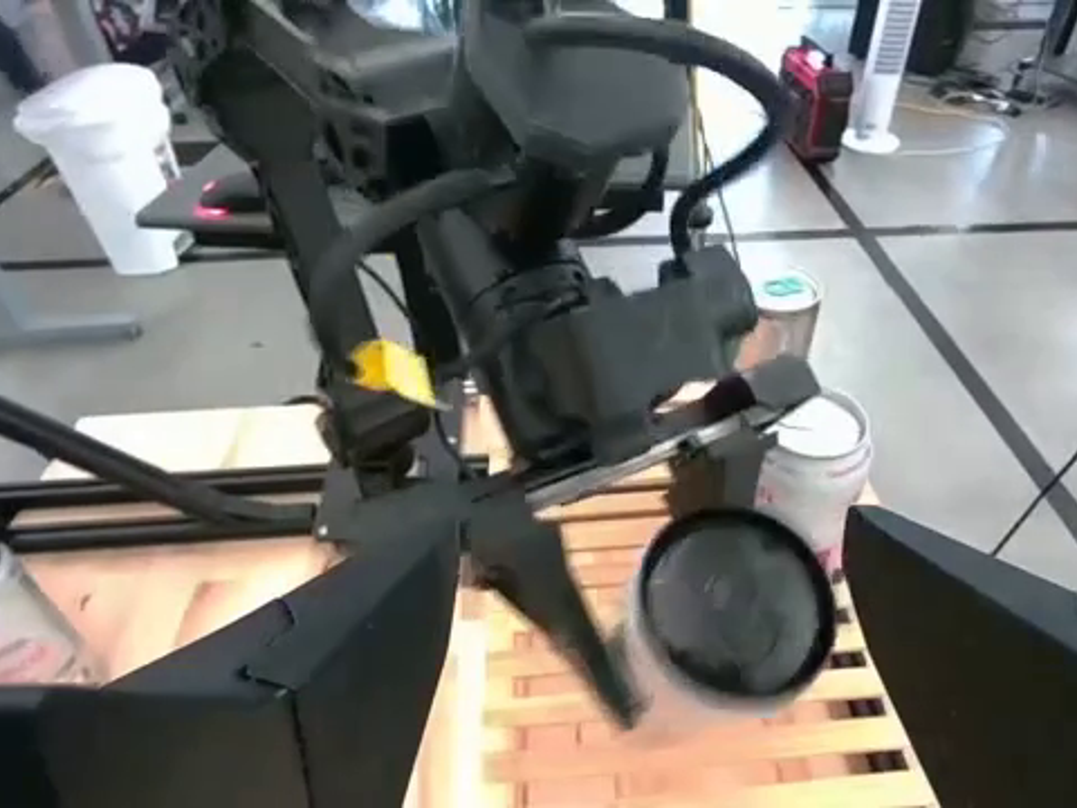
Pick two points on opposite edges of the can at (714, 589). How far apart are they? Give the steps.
True span ≈ 5.5 cm
Opposite edges: (696, 512), (745, 717)
Span in the image = √((745 - 696)² + (717 - 512)²) = 211 px
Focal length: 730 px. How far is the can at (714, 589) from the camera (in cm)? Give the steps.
Depth = focal length × true span / span in the image = 730 × 5.5 / 211 = 19.0 cm
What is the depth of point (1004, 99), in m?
3.774
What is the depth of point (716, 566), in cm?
20.3
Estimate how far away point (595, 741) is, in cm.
35.6
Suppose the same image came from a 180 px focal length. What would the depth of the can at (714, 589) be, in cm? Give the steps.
Depth = focal length × true span / span in the image = 180 × 5.5 / 211 = 4.7 cm
